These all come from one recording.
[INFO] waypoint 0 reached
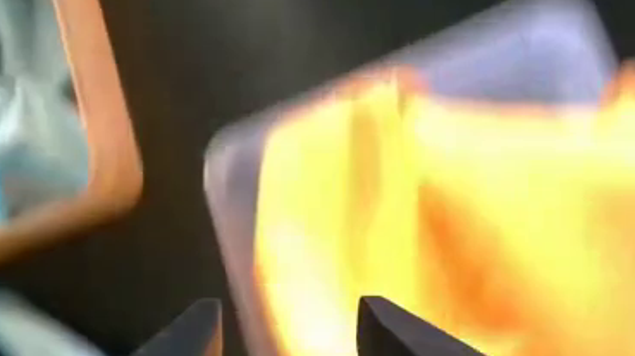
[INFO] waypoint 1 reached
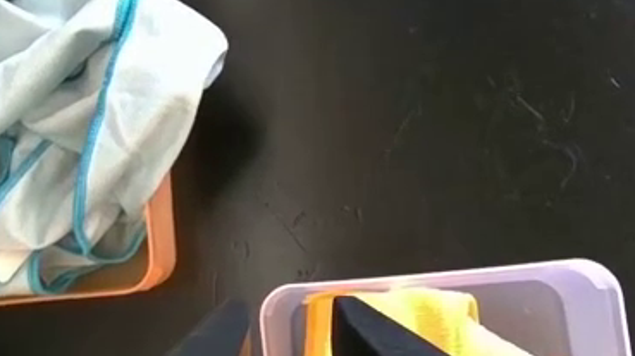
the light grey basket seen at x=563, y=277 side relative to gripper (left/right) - Right.
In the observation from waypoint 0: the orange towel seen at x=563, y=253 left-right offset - Right 9.0 centimetres.
